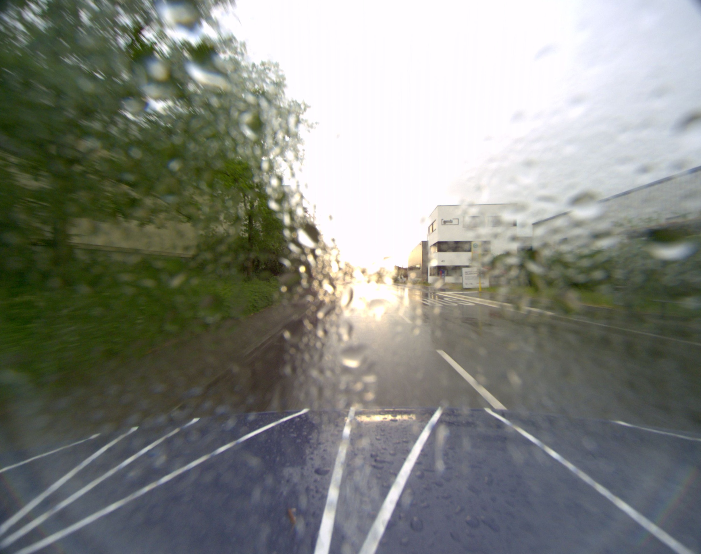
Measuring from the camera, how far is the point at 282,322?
8821mm

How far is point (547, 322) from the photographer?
8518 mm

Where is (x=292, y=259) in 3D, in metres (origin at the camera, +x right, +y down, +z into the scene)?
(-4.46, -1.34, 20.42)

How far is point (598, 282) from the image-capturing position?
41.5 ft

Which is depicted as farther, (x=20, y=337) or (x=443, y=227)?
(x=443, y=227)

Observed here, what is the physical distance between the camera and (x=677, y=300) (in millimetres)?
9396

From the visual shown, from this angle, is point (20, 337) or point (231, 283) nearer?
point (20, 337)

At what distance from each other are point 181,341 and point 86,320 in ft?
6.99

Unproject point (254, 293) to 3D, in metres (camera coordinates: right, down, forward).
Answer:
(-4.13, 0.73, 11.37)

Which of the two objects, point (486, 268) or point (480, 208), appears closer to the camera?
point (486, 268)

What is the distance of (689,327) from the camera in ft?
22.1

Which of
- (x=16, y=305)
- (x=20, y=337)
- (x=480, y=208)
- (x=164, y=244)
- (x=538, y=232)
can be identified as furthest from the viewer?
(x=480, y=208)

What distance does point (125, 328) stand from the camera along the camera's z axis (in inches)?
191

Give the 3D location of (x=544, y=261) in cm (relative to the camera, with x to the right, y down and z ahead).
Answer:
(1225, -100, 1633)

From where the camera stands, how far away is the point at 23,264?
6284mm

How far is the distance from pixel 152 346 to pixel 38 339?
1.73m

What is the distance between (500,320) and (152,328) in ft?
74.2

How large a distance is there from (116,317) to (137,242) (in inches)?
314

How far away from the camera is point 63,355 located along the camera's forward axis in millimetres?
3762

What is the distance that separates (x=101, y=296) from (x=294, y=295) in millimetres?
12729

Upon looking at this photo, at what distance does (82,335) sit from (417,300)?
1461 cm

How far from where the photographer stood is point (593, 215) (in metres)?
17.2

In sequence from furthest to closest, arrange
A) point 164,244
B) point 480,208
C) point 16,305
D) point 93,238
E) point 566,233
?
point 480,208 > point 566,233 > point 164,244 > point 93,238 > point 16,305
